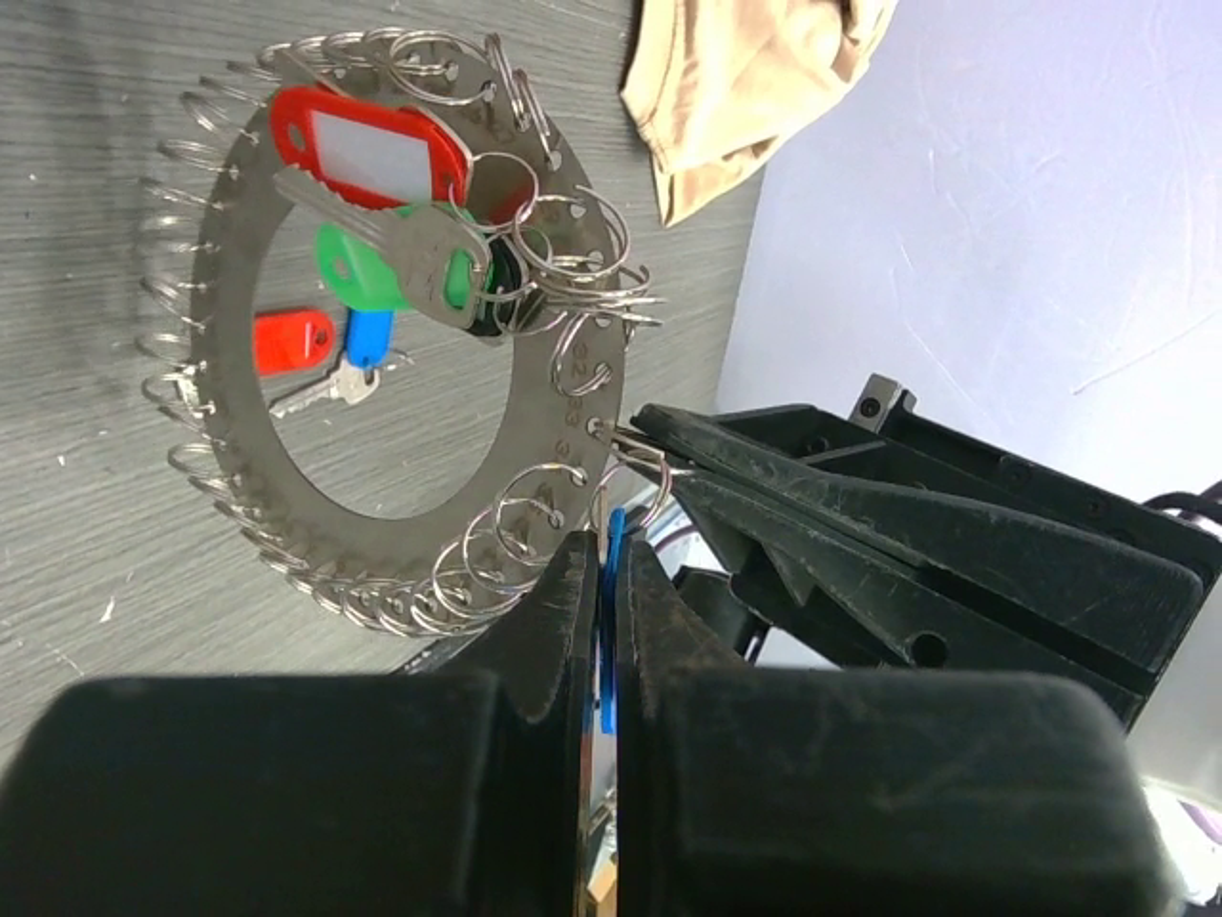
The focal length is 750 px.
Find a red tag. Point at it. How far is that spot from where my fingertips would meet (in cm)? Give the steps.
Where the fingertips would meet: at (600, 548), depth ≈ 14.9 cm
Red tag: at (294, 339), depth ≈ 27.2 cm
Forward = object depth − fingertip depth = 27.2 − 14.9 = 12.3 cm
Right of the fingertips ≈ -11.4 cm
Down from the fingertips ≈ -6.2 cm
Distance = √(forward² + right² + down²) = √(12.3² + (-11.4)² + (-6.2)²) = 17.9 cm
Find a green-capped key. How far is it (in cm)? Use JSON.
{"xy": [363, 281], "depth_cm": 16.6}
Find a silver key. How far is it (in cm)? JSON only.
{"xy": [417, 243], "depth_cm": 15.4}
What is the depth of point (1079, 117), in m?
0.597
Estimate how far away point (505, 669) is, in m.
0.080
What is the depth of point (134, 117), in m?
0.205
